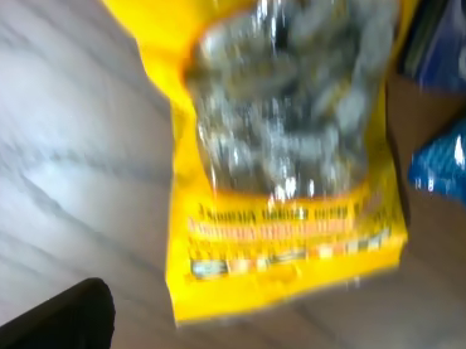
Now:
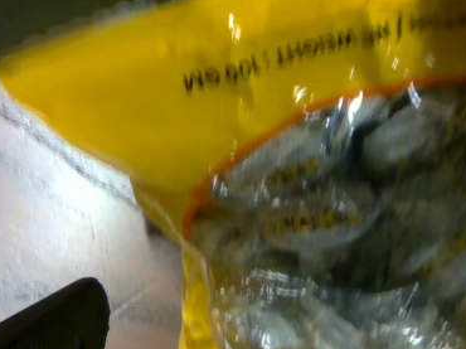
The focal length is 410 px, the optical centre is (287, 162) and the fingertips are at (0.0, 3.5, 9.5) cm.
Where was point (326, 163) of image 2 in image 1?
[262, 32]
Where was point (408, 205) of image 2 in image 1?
[315, 66]
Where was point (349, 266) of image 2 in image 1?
[283, 108]
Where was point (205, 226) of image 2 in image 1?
[191, 82]
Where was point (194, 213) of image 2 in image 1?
[185, 71]
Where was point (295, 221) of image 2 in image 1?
[247, 73]
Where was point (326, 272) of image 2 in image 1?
[269, 110]
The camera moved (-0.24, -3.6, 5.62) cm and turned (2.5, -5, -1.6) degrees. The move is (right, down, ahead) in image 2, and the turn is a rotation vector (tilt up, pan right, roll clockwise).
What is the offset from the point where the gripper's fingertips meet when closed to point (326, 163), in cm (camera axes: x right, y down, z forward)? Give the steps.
Same point in image 1: (262, 32)
Lens distortion: small
Without the rotation = (262, 32) rotated by (-2.5, 5, 1.6) degrees = (301, 51)
Disparity in y = 51 - 163 = -112 px
Pixels from centre = 51 - 162 = -111 px
Depth = (focal length × move down - pixels from centre × move ahead) / disparity = (410 × (-3.6) - (-111) × 5.62) / (-112) = (-1476 - (-623.82)) / (-112) = -852.18 / (-112) = 7.6 cm
Right of the camera = (x - centre x) × depth / focal length = (326 - 287) × 7.6 / 410 = 0.7 cm
Down from the camera = (y - centre y) × depth / focal length = (163 - 162) × 7.6 / 410 = 0.0 cm
Offset = (right, down, depth) - fingertips = (0.7, 0.0, 7.6) - (0.0, 3.5, 9.5) = (0.7, -3.5, -1.9) cm
Between the fingers? no
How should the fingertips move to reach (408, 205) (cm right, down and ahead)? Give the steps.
Same point in image 1: (315, 66)
Lens distortion: small
Without the rotation = (315, 66) rotated by (-2.5, 5, 1.6) degrees = (353, 85)
Disparity in y = 85 - 205 = -120 px
Pixels from centre = 85 - 162 = -77 px
Depth = (focal length × move down - pixels from centre × move ahead) / disparity = (410 × (-3.6) - (-77) × 5.62) / (-120) = (-1476 - (-432.74)) / (-120) = -1043.26 / (-120) = 8.7 cm
Right of the camera = (x - centre x) × depth / focal length = (408 - 287) × 8.7 / 410 = 2.6 cm
Down from the camera = (y - centre y) × depth / focal length = (205 - 162) × 8.7 / 410 = 0.9 cm
Offset = (right, down, depth) - fingertips = (2.6, 0.9, 8.7) - (0.0, 3.5, 9.5) = (2.6, -2.6, -0.8) cm
Between the fingers? no
